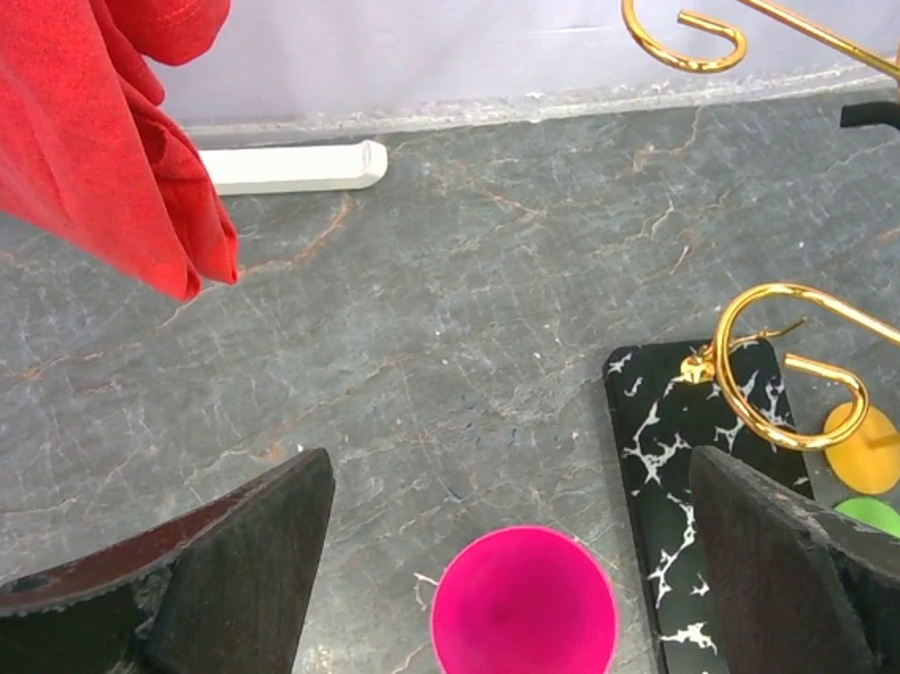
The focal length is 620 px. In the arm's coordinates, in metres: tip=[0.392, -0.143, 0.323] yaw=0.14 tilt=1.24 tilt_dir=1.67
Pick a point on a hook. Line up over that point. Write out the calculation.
Hook: at (696, 21)
Where the gripper would land: (461, 558)
Offset right in the picture ≈ 0.076 m
Offset up in the picture ≈ 0.180 m
Picture right, in the arm's axes = (cos(yaw), sin(yaw)) = (cos(0.14), sin(0.14)) = (0.990, 0.140)
Picture up, in the arm's axes = (-sin(yaw), cos(yaw)) = (-0.140, 0.990)
Move = offset right × picture right + offset up × picture up = 0.076 × (0.990, 0.140) + 0.180 × (-0.140, 0.990) = (0.050, 0.189) m
New position = tip + move = (0.392, -0.143) + (0.050, 0.189) = (0.442, 0.046) m
Distance to move = √(0.050² + 0.189²) = 0.196 m
Lined up already (within 0.02 m)? 0.196 ≥ 0.02, so no
